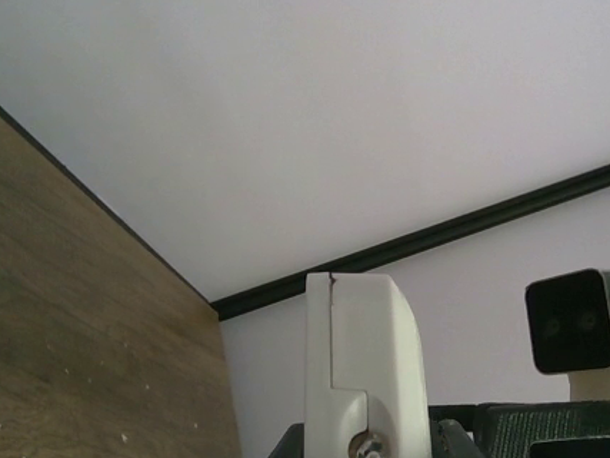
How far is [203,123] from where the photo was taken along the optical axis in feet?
2.22

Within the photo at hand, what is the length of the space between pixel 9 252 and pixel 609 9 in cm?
71.1

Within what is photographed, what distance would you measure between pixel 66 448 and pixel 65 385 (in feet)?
0.18

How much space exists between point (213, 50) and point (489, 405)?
1.724 ft

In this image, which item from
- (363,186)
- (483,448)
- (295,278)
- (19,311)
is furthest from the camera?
(295,278)

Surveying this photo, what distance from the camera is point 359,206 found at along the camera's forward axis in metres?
0.88

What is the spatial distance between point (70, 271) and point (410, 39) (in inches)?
17.34

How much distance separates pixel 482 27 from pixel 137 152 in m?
0.43

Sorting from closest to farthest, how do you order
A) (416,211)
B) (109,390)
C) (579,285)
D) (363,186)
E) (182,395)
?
(579,285), (109,390), (182,395), (363,186), (416,211)

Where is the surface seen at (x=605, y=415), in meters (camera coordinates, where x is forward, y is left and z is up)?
(0.155, -0.089, -0.056)

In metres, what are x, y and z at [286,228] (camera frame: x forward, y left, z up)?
(0.886, 0.027, 0.000)

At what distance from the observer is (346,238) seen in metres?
0.95

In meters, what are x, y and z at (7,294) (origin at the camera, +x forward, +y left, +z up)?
(0.474, 0.237, -0.053)

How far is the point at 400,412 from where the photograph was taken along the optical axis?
0.07 m

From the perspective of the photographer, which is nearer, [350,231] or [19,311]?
[19,311]

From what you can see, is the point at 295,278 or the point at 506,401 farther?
the point at 295,278

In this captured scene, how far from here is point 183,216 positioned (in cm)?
80.6

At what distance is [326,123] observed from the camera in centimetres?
72.2

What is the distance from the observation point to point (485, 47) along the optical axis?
67.4 centimetres

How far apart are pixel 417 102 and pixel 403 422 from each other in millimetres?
697

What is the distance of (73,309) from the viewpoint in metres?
0.56

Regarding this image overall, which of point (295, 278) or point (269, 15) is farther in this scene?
point (295, 278)

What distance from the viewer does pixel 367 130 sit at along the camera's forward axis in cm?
74.9
